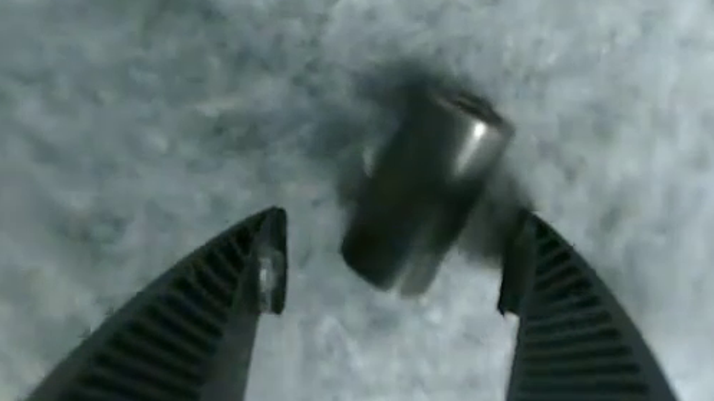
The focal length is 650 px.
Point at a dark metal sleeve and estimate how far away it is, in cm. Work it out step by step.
Pixel: (421, 189)
Opposite edges: (377, 163), (470, 214)
Size in the image = sqrt((470 - 377)^2 + (214 - 163)^2) = 106 px
Physical size ≈ 1.9 cm
Distance from the camera = focal length * physical size / size in the image = 650 * 1.9 / 106 = 11.7 cm
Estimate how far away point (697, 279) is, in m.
0.12
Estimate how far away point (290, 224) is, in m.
0.13
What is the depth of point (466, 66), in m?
0.12
